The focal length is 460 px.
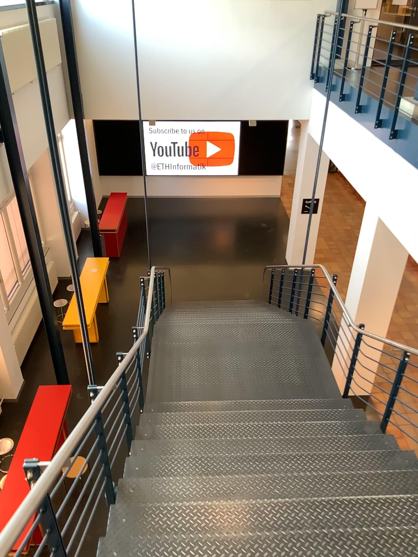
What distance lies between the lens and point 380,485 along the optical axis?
3.00 metres

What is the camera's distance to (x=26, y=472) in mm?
1498

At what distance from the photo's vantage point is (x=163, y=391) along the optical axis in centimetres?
498

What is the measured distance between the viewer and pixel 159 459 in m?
3.38

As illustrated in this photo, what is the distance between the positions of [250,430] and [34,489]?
2.90m

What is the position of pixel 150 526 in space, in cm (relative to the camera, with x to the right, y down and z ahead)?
(-32, 142, 258)

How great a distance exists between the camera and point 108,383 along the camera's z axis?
2.49 metres

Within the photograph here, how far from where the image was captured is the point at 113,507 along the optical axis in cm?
272

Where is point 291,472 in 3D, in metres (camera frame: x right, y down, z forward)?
(0.57, 1.37, 3.17)

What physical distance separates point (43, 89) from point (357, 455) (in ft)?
10.5

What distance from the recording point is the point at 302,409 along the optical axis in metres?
4.51

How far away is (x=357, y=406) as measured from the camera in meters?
4.64

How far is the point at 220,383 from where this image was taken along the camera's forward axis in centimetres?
497

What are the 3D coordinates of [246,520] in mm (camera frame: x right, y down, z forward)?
(212, 1386, 2592)

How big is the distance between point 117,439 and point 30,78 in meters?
2.45
